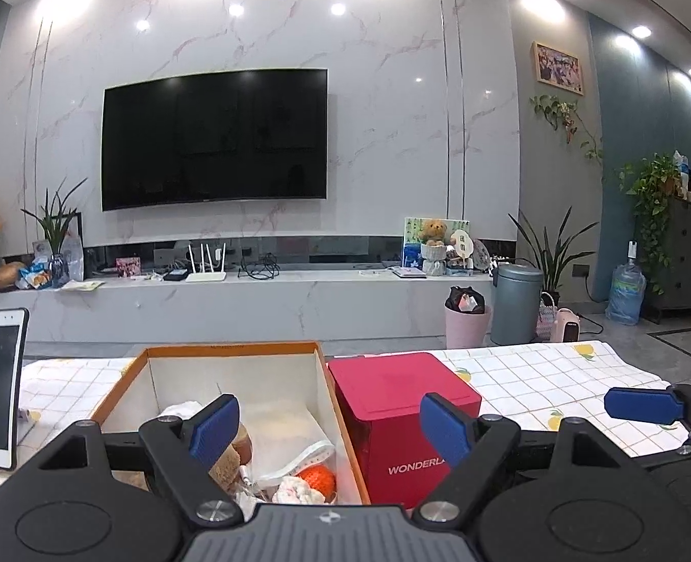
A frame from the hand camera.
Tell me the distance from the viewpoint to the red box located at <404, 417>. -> 0.29 meters
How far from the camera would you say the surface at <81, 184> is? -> 1.67 meters
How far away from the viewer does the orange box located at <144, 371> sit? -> 0.38 meters
